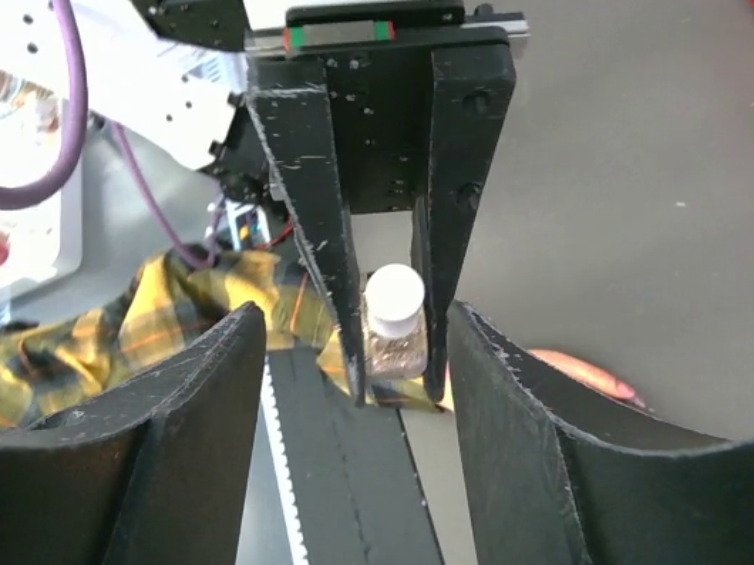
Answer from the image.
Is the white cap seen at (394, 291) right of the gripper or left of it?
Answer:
right
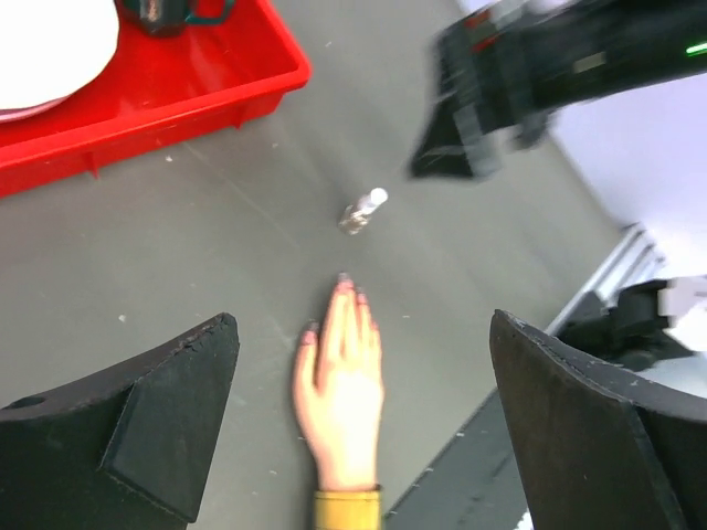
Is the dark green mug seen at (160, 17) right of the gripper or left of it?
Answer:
left
